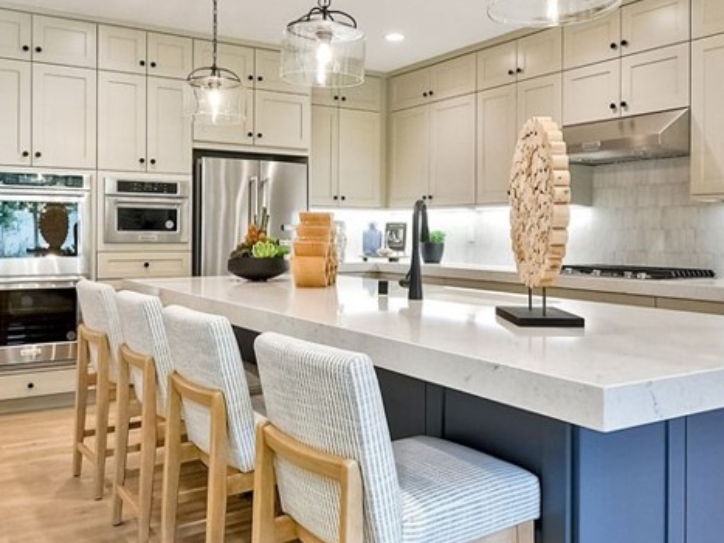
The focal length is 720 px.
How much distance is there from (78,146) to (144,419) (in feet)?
8.81

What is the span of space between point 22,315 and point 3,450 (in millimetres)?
979

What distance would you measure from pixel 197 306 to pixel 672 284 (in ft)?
7.53

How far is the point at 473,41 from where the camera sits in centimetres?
507

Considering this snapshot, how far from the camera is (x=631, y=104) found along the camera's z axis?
4.09m

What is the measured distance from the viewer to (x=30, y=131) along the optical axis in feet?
14.3

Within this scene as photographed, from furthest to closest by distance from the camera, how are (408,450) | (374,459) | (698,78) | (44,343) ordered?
(44,343), (698,78), (408,450), (374,459)

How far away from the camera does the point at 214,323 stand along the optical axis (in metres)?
1.92

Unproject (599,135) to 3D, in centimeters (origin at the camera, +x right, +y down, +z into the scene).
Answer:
(136, -79, 418)

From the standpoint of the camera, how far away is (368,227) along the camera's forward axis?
20.7ft

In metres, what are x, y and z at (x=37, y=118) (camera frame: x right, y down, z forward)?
(-2.04, -0.96, 4.38)

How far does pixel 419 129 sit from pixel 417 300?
3.53m

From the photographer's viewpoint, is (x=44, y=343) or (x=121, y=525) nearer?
(x=121, y=525)

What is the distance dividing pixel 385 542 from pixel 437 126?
14.7 feet

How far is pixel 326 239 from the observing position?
293 cm

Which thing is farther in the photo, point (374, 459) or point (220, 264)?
point (220, 264)

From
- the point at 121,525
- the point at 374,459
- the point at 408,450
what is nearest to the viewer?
the point at 374,459

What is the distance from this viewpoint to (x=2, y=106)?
14.0 feet

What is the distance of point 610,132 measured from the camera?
412 centimetres

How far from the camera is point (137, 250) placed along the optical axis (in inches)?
188

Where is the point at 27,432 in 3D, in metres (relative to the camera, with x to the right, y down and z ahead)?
(-1.92, 0.91, 4.10)

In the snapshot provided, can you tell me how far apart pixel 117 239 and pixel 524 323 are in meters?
3.45

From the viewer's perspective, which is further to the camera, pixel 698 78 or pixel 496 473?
pixel 698 78
